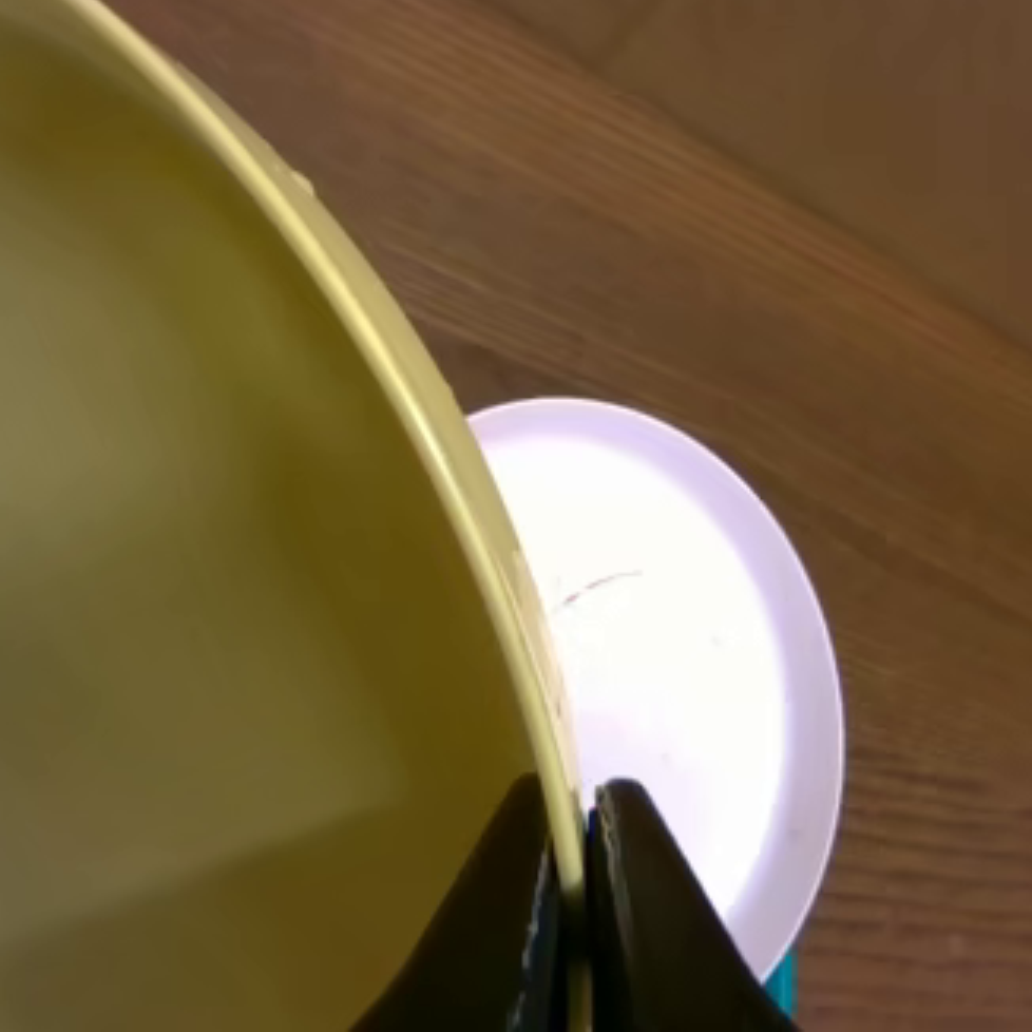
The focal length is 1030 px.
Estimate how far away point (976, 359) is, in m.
0.528
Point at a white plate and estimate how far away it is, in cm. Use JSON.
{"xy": [679, 593], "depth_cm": 33.2}
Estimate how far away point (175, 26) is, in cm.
32.5
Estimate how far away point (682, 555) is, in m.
0.334
